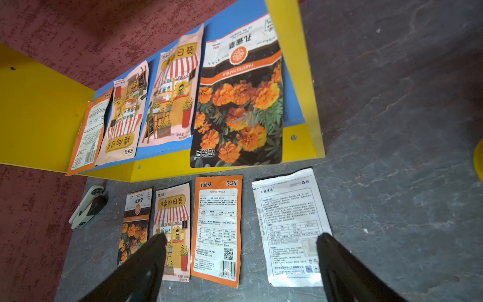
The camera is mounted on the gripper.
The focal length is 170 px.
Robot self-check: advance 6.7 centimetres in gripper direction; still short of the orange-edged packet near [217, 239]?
yep
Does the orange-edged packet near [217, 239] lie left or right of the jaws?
left
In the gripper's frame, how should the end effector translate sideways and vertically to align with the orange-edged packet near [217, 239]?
left 4.0 centimetres; down 19.1 centimetres
